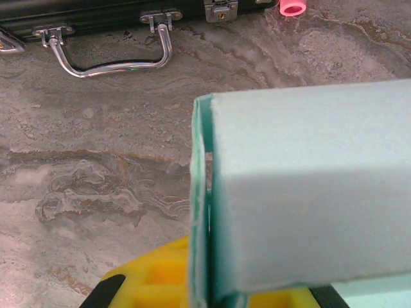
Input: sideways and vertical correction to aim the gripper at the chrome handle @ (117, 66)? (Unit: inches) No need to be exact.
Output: 3 left, 2 up
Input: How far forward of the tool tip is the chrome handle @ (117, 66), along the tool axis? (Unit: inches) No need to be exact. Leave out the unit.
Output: 7
